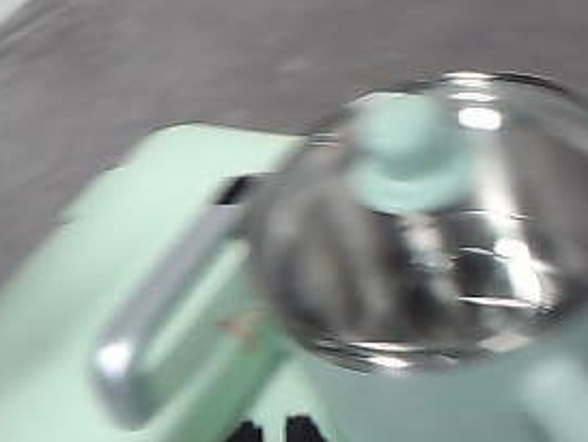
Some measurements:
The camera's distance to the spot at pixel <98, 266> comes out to 51.8cm.
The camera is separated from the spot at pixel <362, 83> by 73.2cm.
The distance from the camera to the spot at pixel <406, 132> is 35.0cm.
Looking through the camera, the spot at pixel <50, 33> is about 99.0cm away.
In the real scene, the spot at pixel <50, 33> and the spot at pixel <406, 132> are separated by 72.1cm, point to point.
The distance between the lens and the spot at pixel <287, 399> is 45.2cm.
